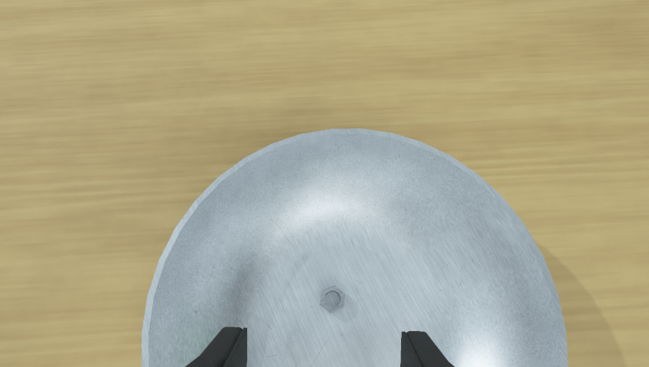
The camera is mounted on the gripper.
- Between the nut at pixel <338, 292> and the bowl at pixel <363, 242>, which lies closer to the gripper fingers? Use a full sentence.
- Of the nut at pixel <338, 292> and the bowl at pixel <363, 242>, the fingers are closer to the nut.
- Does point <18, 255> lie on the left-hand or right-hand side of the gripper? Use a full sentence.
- Relative to my fingers, point <18, 255> is on my left.
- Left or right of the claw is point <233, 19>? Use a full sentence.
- To reach point <233, 19>, the hand has to go left.
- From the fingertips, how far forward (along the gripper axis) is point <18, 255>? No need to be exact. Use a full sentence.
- Along the tool axis, point <18, 255> sits beyond the tool tip by 3 inches.
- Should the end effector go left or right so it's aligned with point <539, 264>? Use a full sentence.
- Relative to the end effector, point <539, 264> falls on the right.
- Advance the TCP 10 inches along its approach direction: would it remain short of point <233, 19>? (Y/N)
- N.
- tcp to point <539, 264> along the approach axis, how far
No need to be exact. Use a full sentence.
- Projected onto the approach axis, the distance from the fingertips to point <539, 264> comes to 1 inch.
